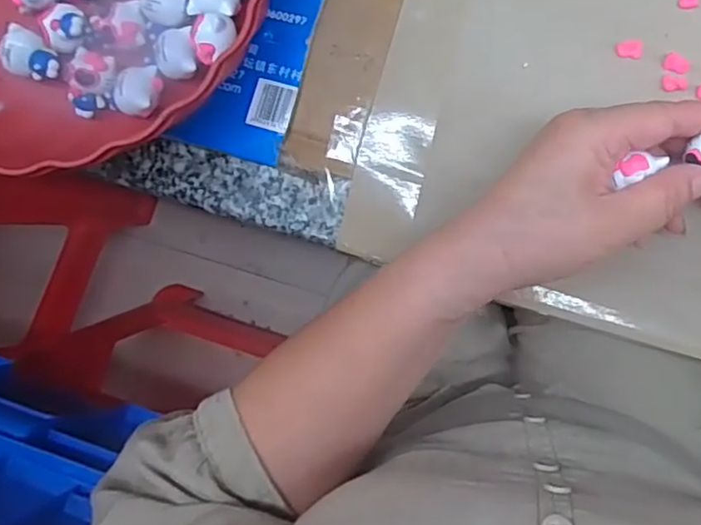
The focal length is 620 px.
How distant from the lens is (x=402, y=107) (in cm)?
32.5

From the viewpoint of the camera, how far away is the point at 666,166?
0.823 feet

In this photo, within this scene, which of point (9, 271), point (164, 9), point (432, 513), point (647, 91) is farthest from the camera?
point (9, 271)

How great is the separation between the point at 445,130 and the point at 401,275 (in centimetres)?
8.6

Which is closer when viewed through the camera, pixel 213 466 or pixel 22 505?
pixel 213 466

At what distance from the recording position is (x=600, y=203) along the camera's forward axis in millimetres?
244

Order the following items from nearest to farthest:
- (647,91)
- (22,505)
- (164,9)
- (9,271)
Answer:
(647,91)
(164,9)
(22,505)
(9,271)

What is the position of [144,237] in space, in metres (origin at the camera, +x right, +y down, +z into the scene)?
(-0.359, -0.059, 1.190)

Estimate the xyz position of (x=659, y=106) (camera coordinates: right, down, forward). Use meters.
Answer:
(0.132, -0.067, 0.242)

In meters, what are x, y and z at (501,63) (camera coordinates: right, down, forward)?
(0.080, -0.106, 0.308)

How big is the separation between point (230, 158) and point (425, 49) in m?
0.126

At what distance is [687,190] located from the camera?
24.4 cm

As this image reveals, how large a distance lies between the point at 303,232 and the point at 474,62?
5.12 inches

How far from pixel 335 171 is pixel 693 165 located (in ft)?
0.585

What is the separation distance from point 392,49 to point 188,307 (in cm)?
92.6

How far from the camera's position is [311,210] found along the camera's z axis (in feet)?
1.134

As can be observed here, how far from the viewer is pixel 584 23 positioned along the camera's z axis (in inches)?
11.60

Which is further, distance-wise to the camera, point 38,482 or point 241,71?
point 38,482

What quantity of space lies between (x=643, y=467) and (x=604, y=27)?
222 millimetres

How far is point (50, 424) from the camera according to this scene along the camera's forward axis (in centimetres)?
58.0

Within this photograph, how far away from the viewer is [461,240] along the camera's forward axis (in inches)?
10.67

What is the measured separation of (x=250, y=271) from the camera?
1.208 metres
